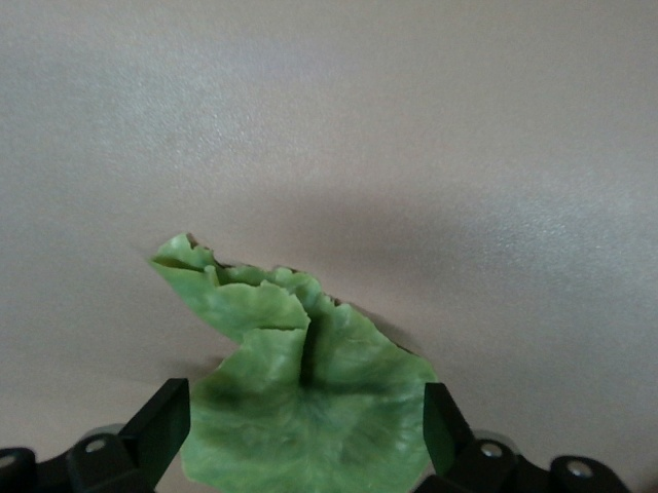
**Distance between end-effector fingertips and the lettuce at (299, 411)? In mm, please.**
6 millimeters

